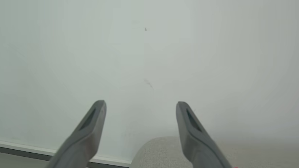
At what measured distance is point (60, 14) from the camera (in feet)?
1.649

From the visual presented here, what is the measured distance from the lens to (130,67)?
549 millimetres

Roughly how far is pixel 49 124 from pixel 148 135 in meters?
0.391

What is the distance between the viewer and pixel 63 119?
656 mm

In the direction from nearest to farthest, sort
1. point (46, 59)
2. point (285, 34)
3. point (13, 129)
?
point (285, 34), point (46, 59), point (13, 129)

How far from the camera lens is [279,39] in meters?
0.477

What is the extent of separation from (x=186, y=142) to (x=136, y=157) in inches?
16.59

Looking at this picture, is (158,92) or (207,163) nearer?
(207,163)

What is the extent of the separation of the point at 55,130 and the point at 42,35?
1.202 feet

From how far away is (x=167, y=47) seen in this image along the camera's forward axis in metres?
0.514

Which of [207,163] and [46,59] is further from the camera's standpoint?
[46,59]

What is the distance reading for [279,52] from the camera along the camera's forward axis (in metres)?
0.489

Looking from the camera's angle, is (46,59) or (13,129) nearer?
(46,59)

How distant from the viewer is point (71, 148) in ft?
0.249

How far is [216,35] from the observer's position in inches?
19.27

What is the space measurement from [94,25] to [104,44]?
5.7 cm

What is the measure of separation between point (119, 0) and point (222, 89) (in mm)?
390

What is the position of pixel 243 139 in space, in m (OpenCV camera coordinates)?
(0.328, 0.195, 0.618)

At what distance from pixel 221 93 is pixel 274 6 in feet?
0.860

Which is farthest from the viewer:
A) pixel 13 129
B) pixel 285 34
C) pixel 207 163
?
pixel 13 129

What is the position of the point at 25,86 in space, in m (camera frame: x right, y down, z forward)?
(-0.442, 0.007, 0.609)

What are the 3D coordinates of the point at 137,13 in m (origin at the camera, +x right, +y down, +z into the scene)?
(-0.033, -0.189, 0.485)

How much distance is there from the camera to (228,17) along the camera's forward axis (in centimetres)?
46.9
